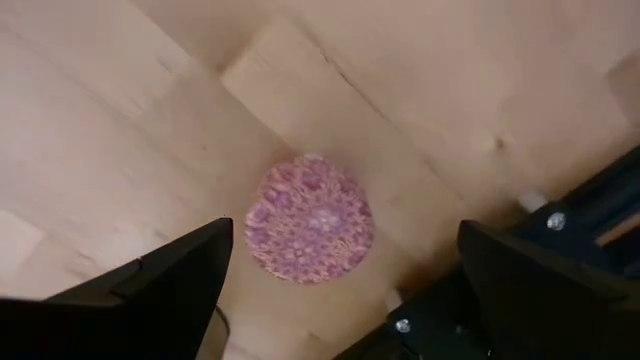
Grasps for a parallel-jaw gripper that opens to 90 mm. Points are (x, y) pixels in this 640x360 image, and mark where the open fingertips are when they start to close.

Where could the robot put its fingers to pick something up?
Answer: [[232, 207], [385, 202]]

